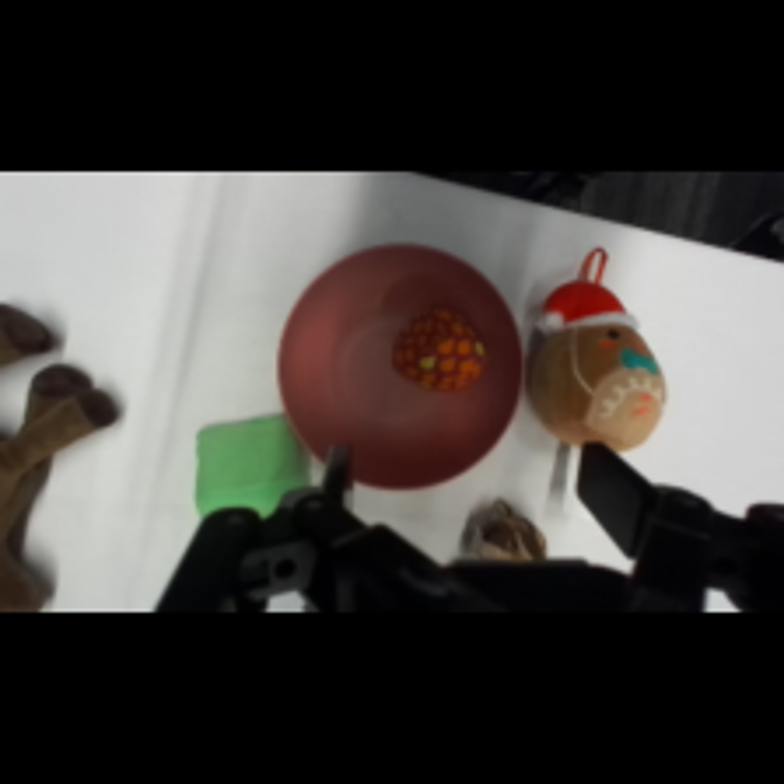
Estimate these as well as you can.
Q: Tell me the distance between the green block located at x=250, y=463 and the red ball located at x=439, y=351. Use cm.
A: About 16.3 cm, straight-line.
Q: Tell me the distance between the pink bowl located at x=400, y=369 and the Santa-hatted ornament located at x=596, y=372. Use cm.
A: About 14.2 cm, straight-line.
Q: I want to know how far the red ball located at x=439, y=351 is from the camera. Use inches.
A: Close to 12.2 in.
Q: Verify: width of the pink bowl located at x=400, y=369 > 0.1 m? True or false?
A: true
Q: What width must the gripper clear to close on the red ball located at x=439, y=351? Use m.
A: roughly 0.064 m
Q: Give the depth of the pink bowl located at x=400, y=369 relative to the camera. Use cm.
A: It's 33.2 cm away.
